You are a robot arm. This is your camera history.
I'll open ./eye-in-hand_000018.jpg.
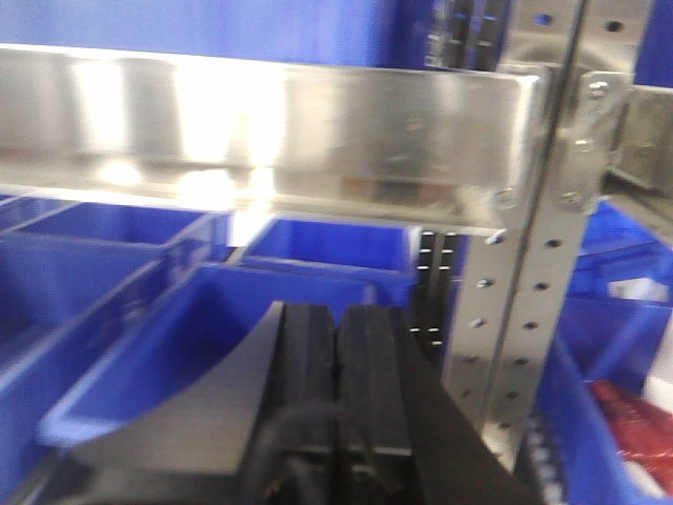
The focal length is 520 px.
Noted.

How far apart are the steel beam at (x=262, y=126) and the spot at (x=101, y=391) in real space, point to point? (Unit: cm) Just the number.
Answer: 48.6
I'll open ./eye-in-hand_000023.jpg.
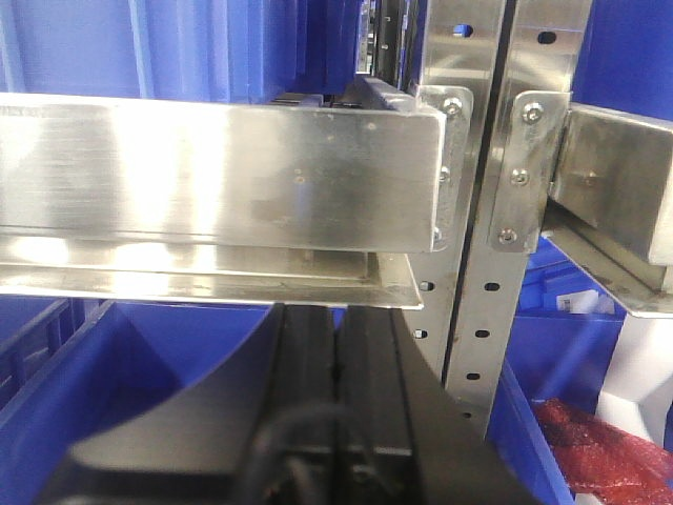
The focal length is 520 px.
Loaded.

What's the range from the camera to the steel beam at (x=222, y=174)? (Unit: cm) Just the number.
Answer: 24.3
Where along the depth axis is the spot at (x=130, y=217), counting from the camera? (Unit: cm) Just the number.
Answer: 25.2
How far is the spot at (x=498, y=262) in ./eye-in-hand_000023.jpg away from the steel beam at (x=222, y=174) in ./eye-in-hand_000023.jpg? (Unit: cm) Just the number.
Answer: 26.0
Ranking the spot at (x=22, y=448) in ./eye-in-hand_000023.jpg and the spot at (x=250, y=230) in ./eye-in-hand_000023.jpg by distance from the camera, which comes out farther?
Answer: spot at (x=22, y=448) in ./eye-in-hand_000023.jpg
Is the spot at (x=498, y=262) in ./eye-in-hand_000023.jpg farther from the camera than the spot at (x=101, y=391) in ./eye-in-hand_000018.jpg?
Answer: No
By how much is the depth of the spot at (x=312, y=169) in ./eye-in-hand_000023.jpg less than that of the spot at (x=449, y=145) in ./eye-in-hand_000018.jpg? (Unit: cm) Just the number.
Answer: 8.5
